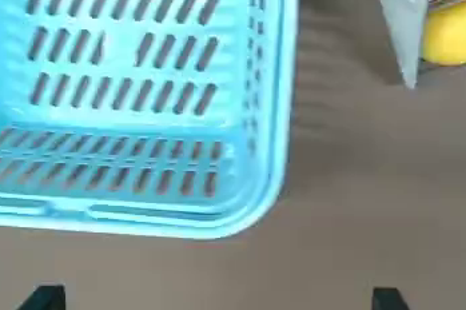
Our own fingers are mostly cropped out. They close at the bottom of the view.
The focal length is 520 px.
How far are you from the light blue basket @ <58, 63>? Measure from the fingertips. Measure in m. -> About 0.440 metres.
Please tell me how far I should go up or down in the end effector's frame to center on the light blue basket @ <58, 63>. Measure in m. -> Up 0.068 metres.
